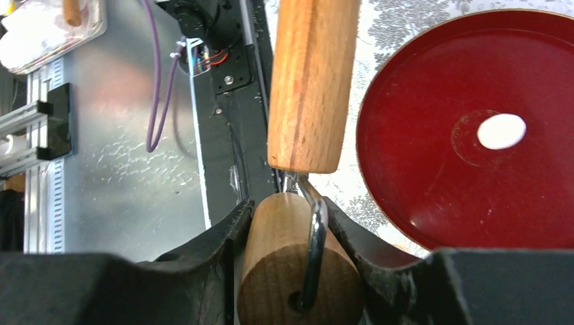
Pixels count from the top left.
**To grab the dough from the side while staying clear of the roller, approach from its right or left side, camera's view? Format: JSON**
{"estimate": "right"}

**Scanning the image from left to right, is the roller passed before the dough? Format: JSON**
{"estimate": "yes"}

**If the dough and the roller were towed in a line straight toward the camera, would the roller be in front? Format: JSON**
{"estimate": "yes"}

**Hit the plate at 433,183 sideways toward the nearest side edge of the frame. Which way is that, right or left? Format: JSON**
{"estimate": "right"}

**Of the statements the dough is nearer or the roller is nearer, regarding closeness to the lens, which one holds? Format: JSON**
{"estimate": "the roller is nearer"}

